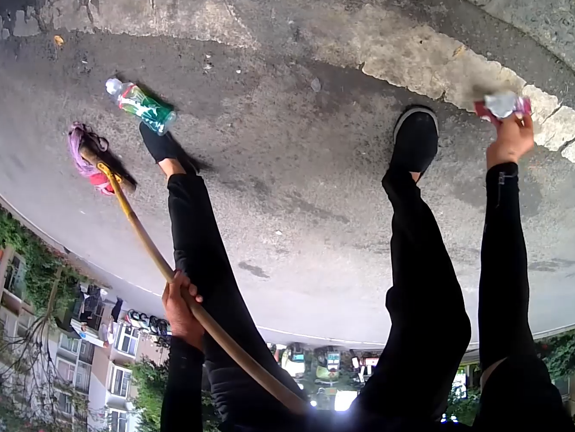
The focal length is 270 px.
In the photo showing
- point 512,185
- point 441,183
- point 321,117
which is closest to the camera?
point 512,185

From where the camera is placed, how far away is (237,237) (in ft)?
3.884

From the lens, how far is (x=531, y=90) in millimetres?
325

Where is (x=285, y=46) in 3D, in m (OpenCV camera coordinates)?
(-0.018, -0.320, 0.430)

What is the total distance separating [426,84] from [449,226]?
0.564 metres

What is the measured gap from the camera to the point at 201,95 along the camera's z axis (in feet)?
1.890

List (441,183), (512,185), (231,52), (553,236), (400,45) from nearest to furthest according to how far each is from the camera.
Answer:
(512,185)
(400,45)
(231,52)
(441,183)
(553,236)

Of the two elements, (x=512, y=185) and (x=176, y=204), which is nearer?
(x=512, y=185)

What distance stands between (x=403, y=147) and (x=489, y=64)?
25.7 centimetres

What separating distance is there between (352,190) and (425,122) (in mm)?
324

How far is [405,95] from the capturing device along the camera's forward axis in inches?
17.62

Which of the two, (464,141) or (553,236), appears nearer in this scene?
(464,141)

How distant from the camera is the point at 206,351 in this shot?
1.514 ft

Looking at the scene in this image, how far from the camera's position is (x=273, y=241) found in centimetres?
113.1

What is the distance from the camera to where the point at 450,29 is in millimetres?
307

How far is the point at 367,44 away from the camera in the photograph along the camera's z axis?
15.13 inches

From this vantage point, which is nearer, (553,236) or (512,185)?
(512,185)

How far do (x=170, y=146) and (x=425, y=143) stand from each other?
0.665 m

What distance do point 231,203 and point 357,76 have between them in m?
0.636

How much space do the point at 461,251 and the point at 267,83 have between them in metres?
0.957

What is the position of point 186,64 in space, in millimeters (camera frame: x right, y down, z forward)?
(-248, -339, 506)

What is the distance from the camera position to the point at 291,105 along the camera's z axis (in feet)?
1.793

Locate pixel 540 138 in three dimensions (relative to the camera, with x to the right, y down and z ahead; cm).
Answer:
(60.4, -19.3, 39.9)
